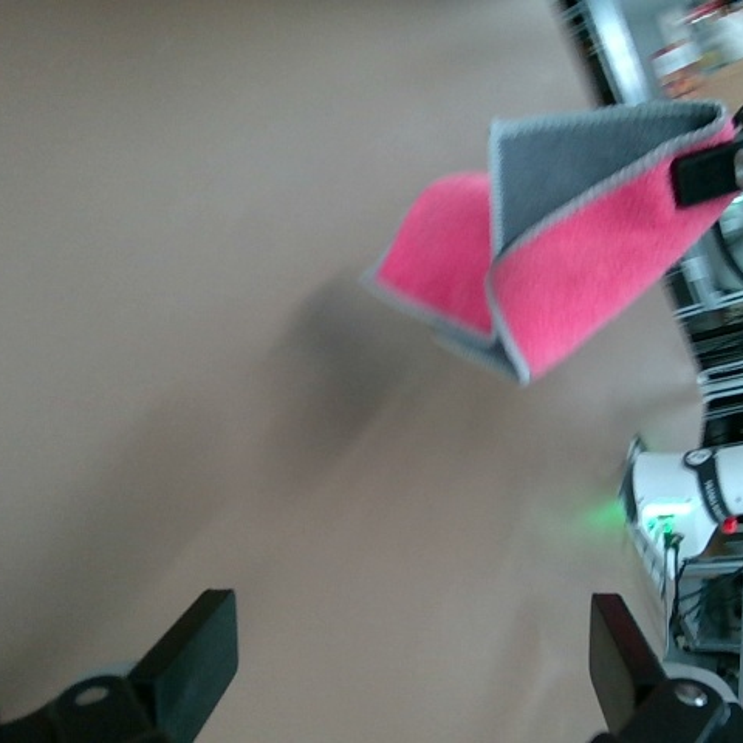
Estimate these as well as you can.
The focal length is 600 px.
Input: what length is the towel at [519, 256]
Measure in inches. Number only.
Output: 6.5
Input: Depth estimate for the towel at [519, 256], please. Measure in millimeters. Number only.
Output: 284
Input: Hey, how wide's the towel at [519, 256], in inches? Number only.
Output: 4.1
